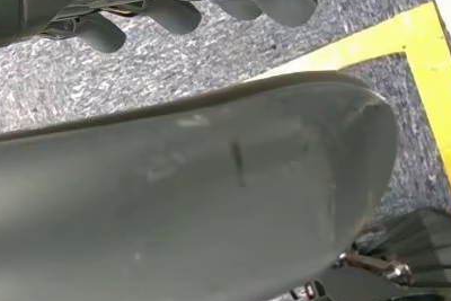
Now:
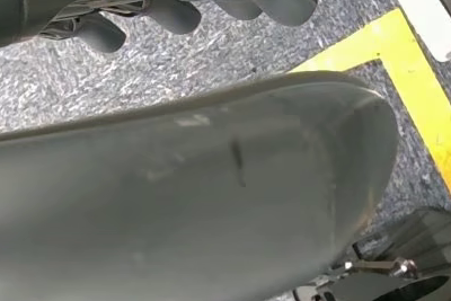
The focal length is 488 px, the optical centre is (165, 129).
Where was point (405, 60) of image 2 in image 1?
[430, 57]
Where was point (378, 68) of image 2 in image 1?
[401, 61]
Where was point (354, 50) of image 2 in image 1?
[380, 39]
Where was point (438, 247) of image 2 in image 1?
[433, 248]
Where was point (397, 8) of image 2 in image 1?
[430, 2]
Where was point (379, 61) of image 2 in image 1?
[403, 54]
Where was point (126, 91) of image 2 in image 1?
[141, 53]
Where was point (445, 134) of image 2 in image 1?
out of view
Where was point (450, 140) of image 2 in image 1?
out of view
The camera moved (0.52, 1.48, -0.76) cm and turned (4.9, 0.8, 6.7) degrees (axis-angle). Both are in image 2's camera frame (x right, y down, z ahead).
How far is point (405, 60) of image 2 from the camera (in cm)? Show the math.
Same point in image 1: (430, 57)
Lens distortion: small
With the camera's turn undone = (430, 57) rotated by (-4.9, -0.8, -6.7) degrees = (411, 70)
Parallax in y = 70 - 60 = 10 px
Pixels from centre = 70 - 129 = -59 px
Depth = (focal length · move down - pixels from centre · move ahead) / parallax = (488 · 1.48 - (-59) · (-0.76)) / 10 = (722.24 - 44.84) / 10 = 677.4 / 10 = 67.7 cm
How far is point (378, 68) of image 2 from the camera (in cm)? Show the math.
Same point in image 1: (401, 61)
Lens distortion: small
With the camera's turn undone = (401, 61) rotated by (-4.9, -0.8, -6.7) degrees = (383, 77)
Parallax in y = 77 - 68 = 9 px, too small to triangulate
Depth ≈ 70.8 cm
